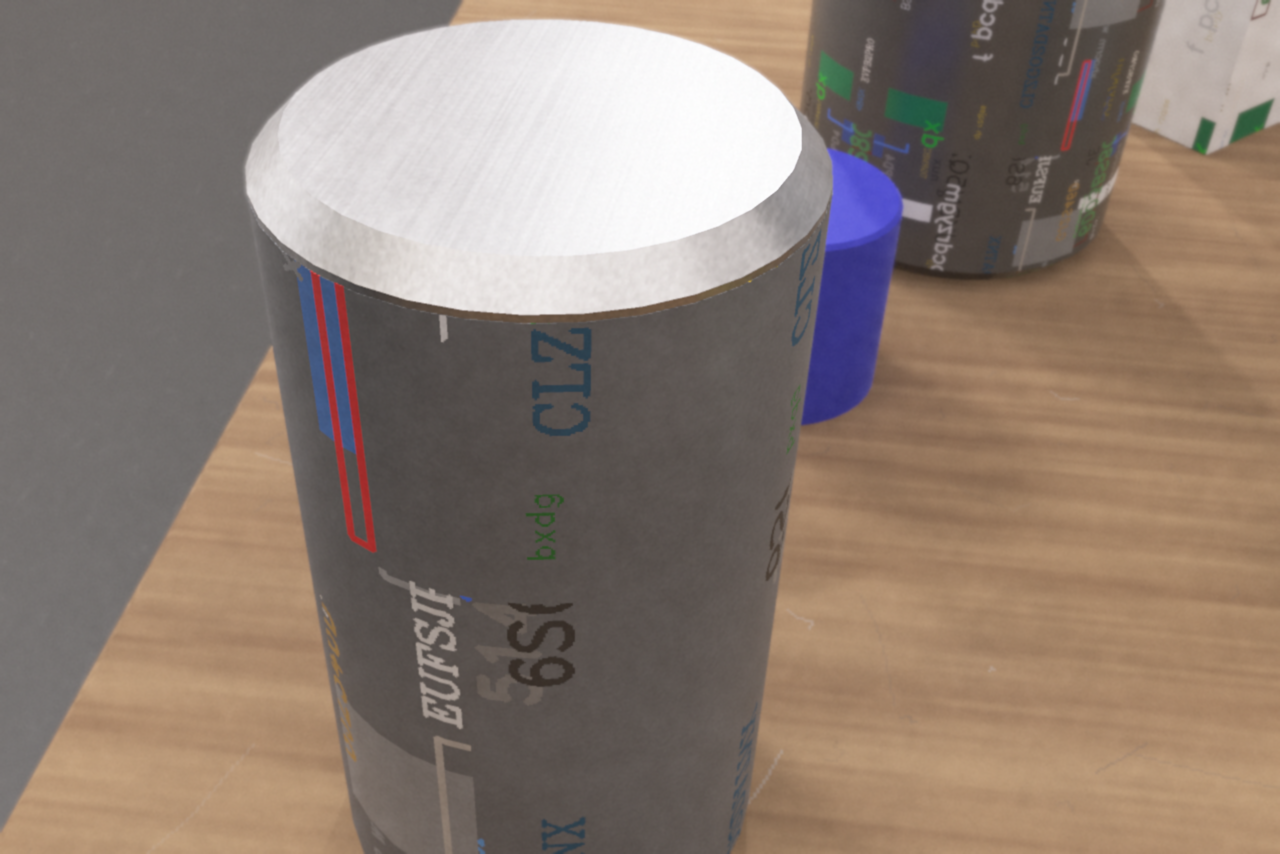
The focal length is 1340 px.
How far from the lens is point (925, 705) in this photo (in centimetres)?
24.2

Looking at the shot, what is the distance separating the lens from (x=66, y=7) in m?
2.22

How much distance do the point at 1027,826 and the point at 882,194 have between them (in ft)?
0.45

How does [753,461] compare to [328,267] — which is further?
[753,461]

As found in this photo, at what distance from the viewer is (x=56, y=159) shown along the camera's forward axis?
1811 mm

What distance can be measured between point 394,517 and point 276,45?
2146 mm

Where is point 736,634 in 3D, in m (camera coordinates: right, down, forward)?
(0.012, 0.027, 0.171)

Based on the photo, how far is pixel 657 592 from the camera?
0.508 ft

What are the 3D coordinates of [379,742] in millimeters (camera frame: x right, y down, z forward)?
(-35, 42, 179)

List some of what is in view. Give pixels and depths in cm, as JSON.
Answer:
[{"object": "can", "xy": [543, 422], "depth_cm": 13.5}]

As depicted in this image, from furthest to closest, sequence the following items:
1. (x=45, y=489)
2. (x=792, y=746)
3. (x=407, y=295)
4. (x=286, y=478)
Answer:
(x=45, y=489), (x=286, y=478), (x=792, y=746), (x=407, y=295)

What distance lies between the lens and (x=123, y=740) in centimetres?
23.1

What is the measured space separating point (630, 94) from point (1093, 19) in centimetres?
19.3

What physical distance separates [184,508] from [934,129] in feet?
0.64

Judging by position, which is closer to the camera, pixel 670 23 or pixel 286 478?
pixel 286 478

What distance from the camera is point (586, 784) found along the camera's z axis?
17.3cm

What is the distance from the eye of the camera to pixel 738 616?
0.555 ft

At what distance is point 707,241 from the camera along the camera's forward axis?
0.13 metres
